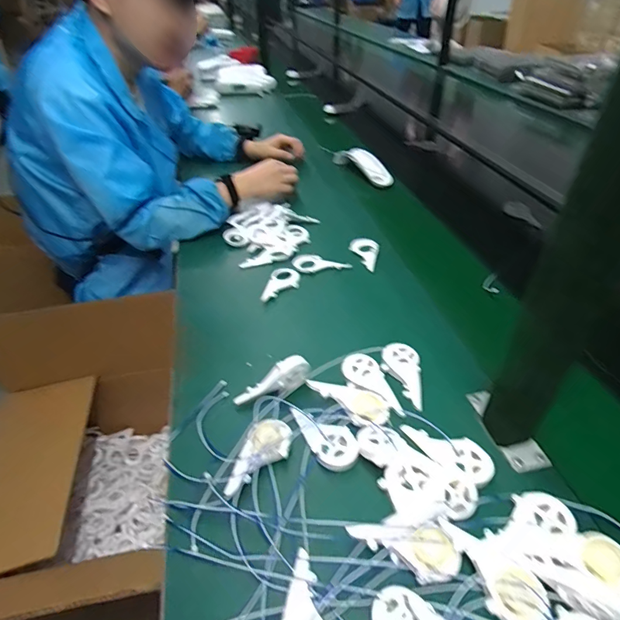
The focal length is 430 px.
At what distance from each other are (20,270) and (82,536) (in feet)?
2.806

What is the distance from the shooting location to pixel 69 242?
0.928m

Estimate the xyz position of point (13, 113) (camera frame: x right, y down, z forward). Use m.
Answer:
(-0.544, -0.360, 0.783)

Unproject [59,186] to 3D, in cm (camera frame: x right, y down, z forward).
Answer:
(-49.2, -24.3, 83.9)

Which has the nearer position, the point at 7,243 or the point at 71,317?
the point at 71,317

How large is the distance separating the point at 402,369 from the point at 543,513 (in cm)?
20.7

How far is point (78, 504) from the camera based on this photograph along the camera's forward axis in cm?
90.0

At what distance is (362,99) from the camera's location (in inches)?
63.46

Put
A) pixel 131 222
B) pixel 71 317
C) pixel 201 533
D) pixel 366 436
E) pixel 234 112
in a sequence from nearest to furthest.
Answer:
pixel 201 533 → pixel 366 436 → pixel 131 222 → pixel 71 317 → pixel 234 112

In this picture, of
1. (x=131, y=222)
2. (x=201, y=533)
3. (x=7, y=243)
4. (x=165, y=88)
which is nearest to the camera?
(x=201, y=533)

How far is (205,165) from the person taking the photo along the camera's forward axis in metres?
1.174

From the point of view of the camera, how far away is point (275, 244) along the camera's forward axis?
0.789 meters

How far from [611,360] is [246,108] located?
1661mm

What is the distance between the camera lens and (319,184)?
41.05 inches

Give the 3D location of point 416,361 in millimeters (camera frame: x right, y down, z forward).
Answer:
(135, 65, 541)

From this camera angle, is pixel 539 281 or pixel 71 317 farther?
pixel 71 317

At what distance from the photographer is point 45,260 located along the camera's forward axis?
50.25 inches

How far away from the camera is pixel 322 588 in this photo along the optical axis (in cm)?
35.0

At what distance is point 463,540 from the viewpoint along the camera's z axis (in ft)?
1.220

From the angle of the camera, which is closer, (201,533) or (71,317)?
(201,533)

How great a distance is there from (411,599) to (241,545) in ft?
0.484

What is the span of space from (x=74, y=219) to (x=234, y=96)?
1.172m

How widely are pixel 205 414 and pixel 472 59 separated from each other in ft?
7.716
